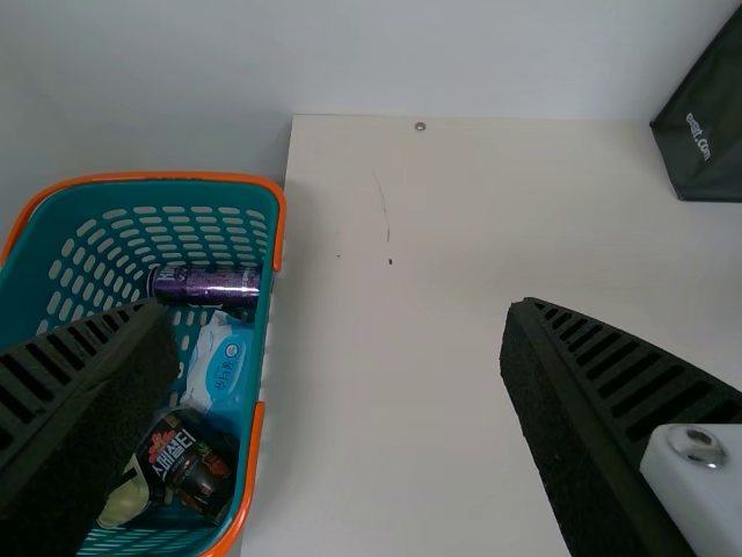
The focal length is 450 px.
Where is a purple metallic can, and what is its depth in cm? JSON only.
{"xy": [204, 284], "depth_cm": 58.3}
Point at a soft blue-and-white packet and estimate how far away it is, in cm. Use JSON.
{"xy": [222, 366], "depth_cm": 54.8}
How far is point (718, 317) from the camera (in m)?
0.476
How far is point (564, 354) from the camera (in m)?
0.091
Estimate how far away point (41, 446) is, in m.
0.069
